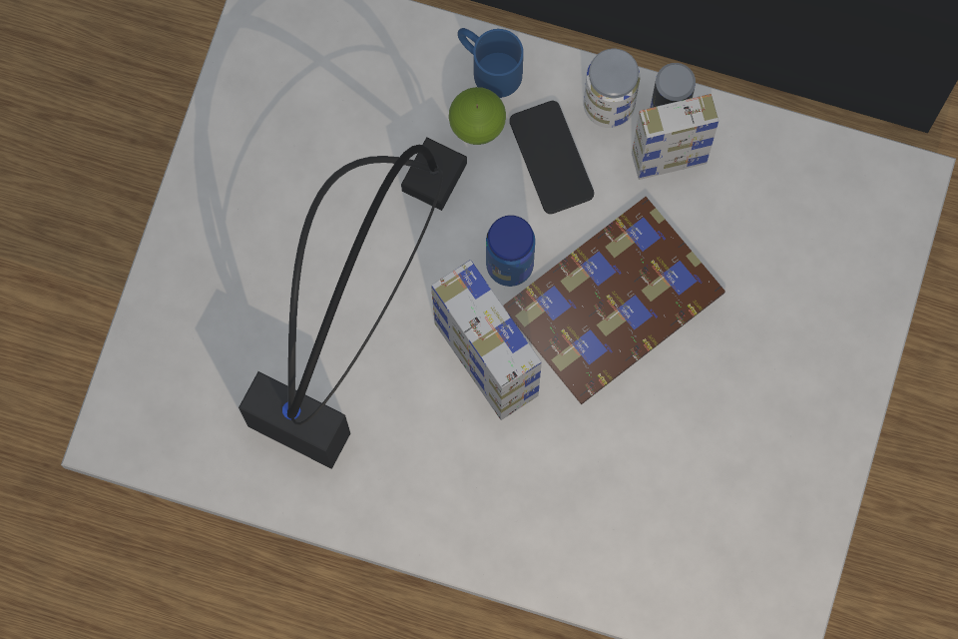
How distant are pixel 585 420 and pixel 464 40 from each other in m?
0.55

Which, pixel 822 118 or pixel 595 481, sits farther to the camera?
pixel 822 118

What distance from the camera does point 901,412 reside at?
154.18 inches

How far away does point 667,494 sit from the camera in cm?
321.2

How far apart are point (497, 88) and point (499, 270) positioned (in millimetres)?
269

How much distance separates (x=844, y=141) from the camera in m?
3.33

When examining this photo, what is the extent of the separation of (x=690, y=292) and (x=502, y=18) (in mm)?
970

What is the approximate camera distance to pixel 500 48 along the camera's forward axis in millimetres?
3339

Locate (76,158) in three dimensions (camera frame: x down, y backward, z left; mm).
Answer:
(-267, -4024, 667)

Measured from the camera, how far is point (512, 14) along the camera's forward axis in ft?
13.39

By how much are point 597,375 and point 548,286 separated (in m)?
0.14

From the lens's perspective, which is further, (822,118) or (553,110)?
(822,118)

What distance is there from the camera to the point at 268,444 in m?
3.23

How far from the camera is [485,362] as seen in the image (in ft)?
9.98

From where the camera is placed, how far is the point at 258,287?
3.28 metres

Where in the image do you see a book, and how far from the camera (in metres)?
(614,300), 3.263 metres

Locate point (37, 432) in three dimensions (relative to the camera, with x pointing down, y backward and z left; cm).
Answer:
(18.3, -391.4, 71.2)

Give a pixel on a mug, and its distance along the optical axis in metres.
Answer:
(495, 60), 3.353 metres
